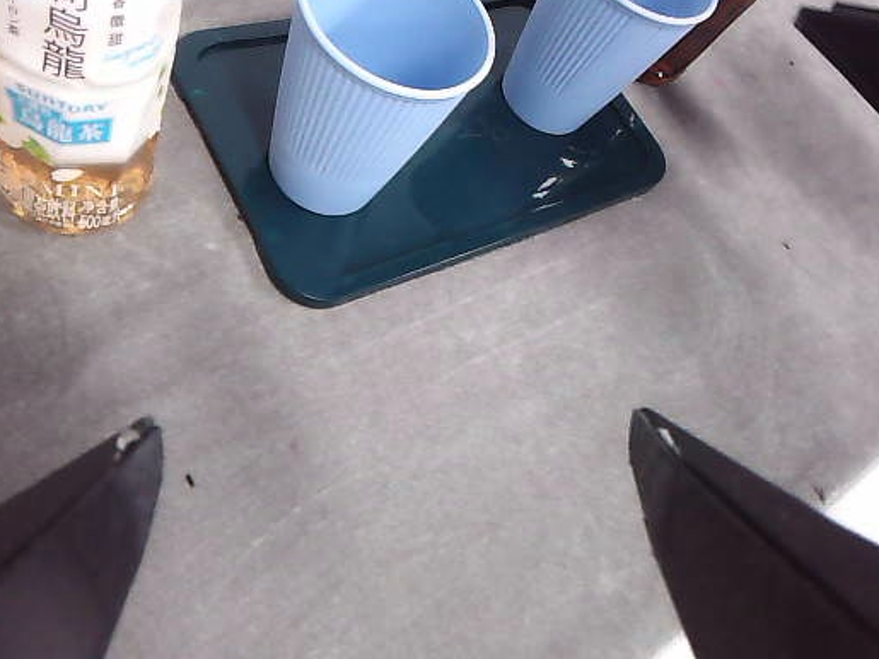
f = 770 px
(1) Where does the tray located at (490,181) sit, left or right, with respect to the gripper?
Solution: I'd say right.
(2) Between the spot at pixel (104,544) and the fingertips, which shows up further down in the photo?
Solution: In the photo, the spot at pixel (104,544) appears further down.
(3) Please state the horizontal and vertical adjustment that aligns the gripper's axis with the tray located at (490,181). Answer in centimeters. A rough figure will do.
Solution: It's 5 cm right and 4 cm down.
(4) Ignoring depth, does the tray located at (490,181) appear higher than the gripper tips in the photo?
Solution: Yes.
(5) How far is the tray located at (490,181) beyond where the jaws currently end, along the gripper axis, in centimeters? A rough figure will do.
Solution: Something like 31 cm.
